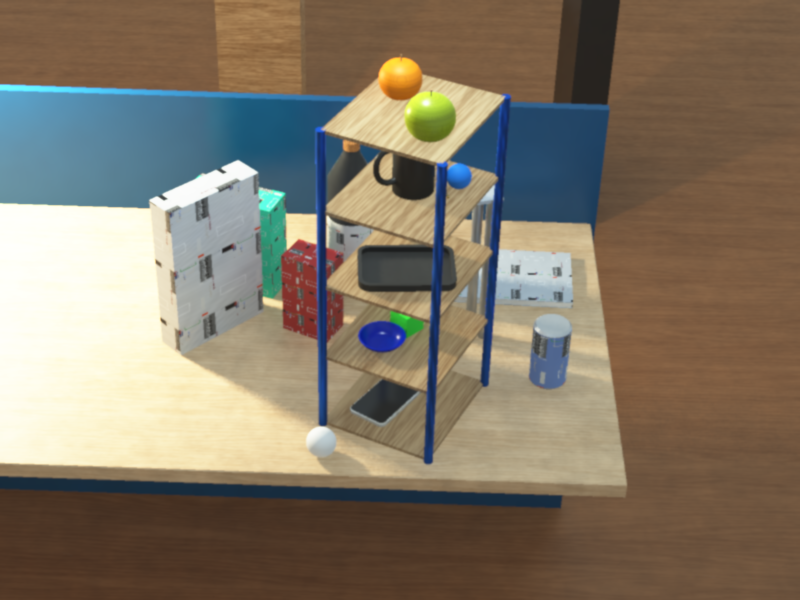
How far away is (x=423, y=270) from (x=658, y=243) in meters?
2.152

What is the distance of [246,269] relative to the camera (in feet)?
8.855

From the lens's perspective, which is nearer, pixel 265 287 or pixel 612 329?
pixel 265 287

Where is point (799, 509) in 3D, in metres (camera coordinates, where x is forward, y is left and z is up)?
(3.546, -0.943, -0.494)

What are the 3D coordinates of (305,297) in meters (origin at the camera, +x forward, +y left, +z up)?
(2.679, 0.169, 0.004)

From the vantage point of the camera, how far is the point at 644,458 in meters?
3.676

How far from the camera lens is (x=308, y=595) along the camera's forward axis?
10.808 feet

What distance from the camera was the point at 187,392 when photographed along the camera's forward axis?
102.30 inches

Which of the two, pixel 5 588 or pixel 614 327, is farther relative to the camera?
pixel 614 327

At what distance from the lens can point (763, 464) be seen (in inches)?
144.44

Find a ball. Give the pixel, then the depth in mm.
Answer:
(321, 442), 2443 mm

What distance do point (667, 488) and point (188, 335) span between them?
142.7 cm

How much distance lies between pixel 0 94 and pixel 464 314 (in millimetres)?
1039

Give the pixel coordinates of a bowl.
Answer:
[382, 336]

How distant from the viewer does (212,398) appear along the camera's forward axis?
2.587m

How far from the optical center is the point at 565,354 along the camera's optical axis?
2.589m

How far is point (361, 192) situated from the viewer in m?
2.328

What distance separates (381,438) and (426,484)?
0.381 ft

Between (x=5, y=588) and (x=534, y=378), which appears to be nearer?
(x=534, y=378)
